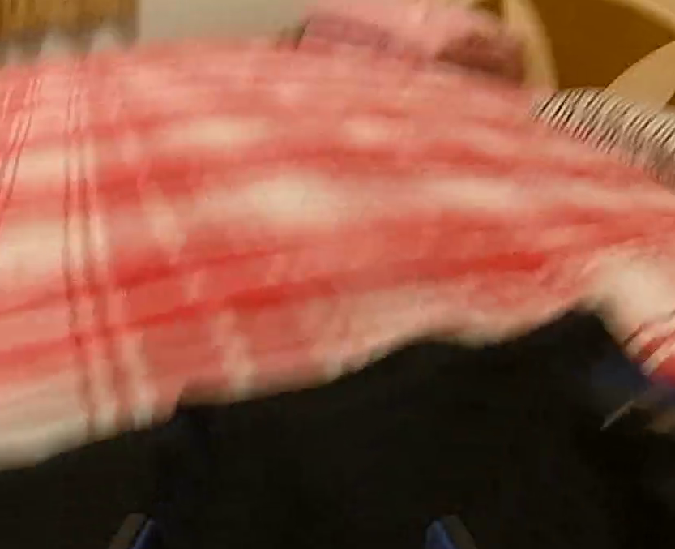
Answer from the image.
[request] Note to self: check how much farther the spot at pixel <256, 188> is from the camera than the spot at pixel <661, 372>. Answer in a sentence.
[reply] The spot at pixel <256, 188> sits deeper in the scene than the spot at pixel <661, 372>, by 14 centimeters.
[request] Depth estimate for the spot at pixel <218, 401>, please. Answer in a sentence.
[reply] Relative to the camera, the spot at pixel <218, 401> sits at a depth of 16 centimeters.
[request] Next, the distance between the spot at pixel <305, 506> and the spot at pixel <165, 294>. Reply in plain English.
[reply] Straight-line distance, the spot at pixel <305, 506> to the spot at pixel <165, 294>: 14 centimeters.
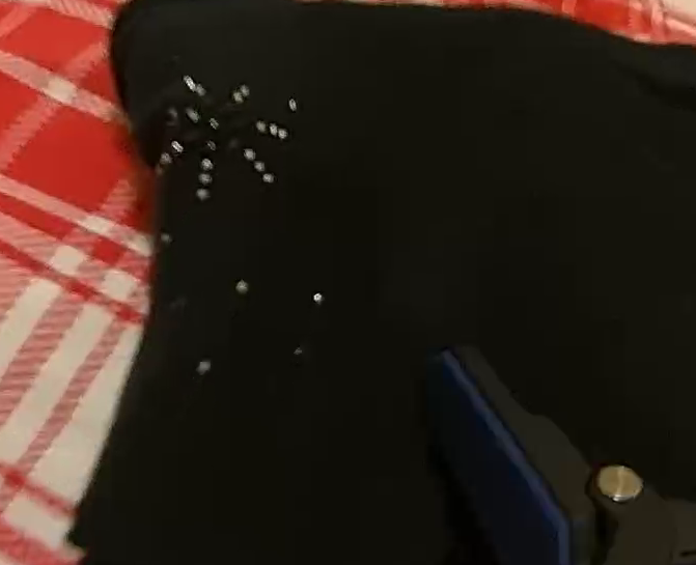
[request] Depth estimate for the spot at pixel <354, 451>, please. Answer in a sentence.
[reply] Relative to the camera, the spot at pixel <354, 451> sits at a depth of 10 centimeters.
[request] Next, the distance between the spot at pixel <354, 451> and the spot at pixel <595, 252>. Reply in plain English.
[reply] Straight-line distance, the spot at pixel <354, 451> to the spot at pixel <595, 252>: 7 centimeters.
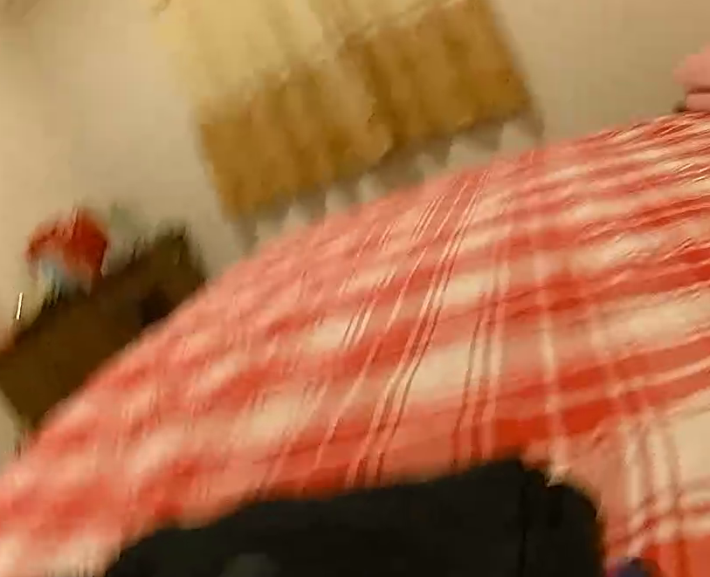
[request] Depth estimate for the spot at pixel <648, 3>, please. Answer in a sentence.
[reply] Relative to the camera, the spot at pixel <648, 3> sits at a depth of 179 centimeters.
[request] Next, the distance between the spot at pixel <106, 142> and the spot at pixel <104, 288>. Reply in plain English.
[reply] Straight-line distance, the spot at pixel <106, 142> to the spot at pixel <104, 288>: 108 centimeters.
